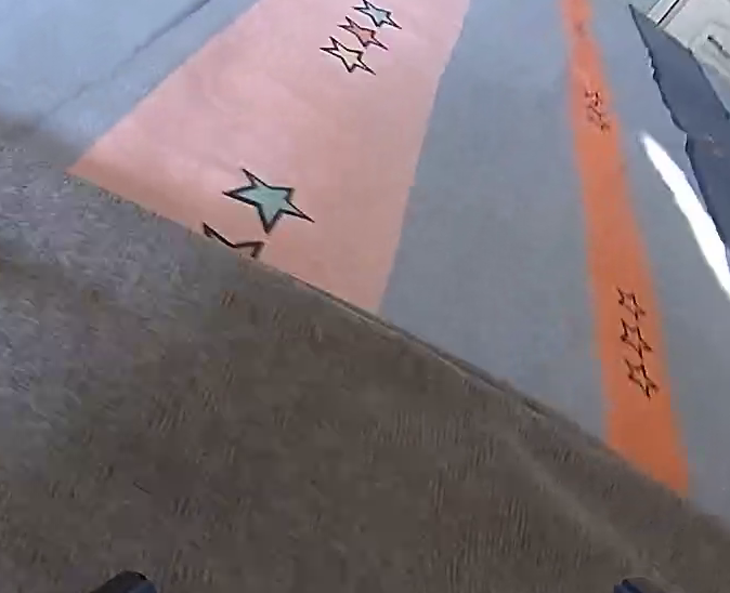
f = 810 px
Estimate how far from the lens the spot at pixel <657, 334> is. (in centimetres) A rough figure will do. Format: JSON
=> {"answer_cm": 45}
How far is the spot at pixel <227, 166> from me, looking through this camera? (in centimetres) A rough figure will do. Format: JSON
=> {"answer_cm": 33}
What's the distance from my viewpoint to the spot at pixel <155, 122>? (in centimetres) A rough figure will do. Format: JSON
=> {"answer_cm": 33}
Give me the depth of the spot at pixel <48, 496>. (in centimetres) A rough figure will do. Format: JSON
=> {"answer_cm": 17}
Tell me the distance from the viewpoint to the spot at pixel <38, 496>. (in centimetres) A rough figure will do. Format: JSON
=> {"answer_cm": 17}
